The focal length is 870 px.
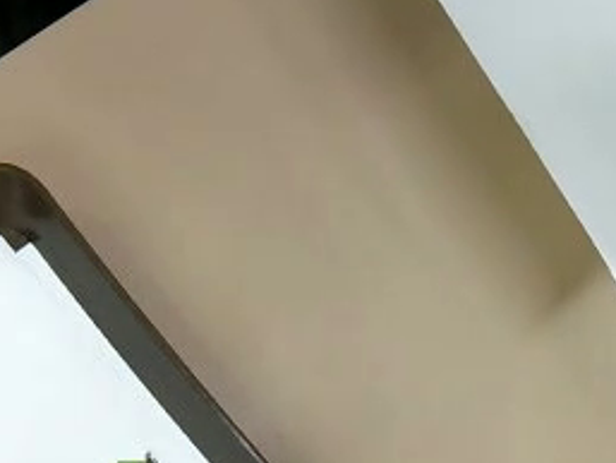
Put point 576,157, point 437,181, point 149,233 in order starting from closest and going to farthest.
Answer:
point 576,157 < point 149,233 < point 437,181

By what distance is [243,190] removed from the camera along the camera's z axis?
425 millimetres

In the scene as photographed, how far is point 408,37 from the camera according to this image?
46.4 centimetres

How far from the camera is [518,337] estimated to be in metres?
0.43

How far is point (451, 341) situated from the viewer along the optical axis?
42.4 centimetres

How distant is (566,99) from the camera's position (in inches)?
14.08

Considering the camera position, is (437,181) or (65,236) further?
(437,181)

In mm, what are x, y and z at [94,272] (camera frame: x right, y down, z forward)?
(-94, 18, 376)

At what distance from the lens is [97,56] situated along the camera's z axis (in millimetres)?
428

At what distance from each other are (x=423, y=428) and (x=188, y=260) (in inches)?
5.47

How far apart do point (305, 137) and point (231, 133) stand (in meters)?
0.04

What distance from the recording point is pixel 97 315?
0.39 meters

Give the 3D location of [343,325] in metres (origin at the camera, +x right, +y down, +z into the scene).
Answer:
(0.017, 0.045, 0.416)

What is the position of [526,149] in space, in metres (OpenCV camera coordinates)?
(0.119, -0.044, 0.463)

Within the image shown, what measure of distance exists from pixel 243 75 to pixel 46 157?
0.11 metres

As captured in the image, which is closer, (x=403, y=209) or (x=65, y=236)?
(x=65, y=236)

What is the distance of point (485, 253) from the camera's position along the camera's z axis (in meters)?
0.44

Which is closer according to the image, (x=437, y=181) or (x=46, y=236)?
(x=46, y=236)

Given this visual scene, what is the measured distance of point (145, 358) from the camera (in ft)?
1.24

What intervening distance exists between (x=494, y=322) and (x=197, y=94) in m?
0.19

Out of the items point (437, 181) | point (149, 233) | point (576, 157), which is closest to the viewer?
point (576, 157)

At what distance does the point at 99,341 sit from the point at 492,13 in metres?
0.23

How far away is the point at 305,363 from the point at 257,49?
0.16 m
